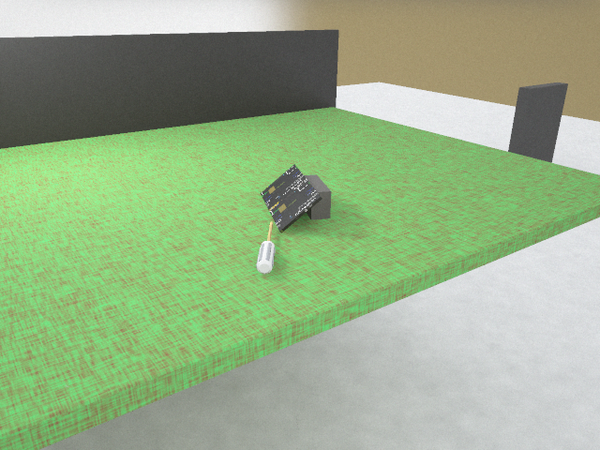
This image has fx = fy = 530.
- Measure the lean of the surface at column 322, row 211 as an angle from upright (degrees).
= 0
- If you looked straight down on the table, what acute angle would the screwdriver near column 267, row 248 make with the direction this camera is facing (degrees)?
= 0
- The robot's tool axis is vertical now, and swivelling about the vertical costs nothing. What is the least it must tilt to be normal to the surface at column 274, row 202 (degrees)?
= 39
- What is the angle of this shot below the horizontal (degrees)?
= 23
